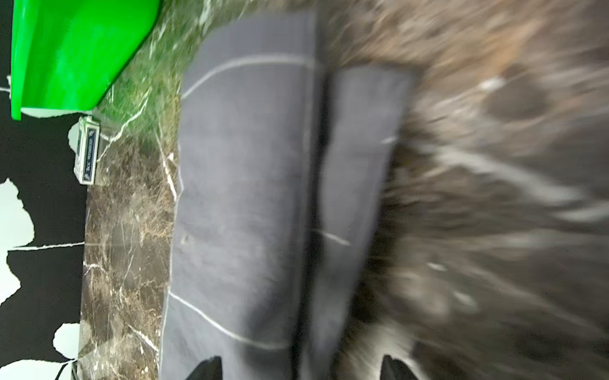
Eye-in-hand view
By what amount is the spot at pixel [190, 342] deeper than the spot at pixel [446, 35] in centimeters? Answer: 3.7 cm
Estimate depth: the spot at pixel [483, 235]. I need it in centimeters. Answer: 8.9 cm
What is the direct line distance between the spot at pixel [97, 155] and the spot at pixel [394, 309] in centimeters? Answer: 53.9 cm
Estimate depth: the spot at pixel [218, 339]. I need it in centimeters. Answer: 12.3 cm
Roughly how far is the spot at pixel [218, 339] from the spot at pixel [190, 342] in the actual scene in centimeters? Answer: 2.6 cm
Is the spot at pixel [394, 309] less than 20 cm away from where the picture was taken? Answer: yes
Of the spot at pixel [505, 153] and the spot at pixel [97, 155], which is a longer way from the camera? Answer: the spot at pixel [97, 155]
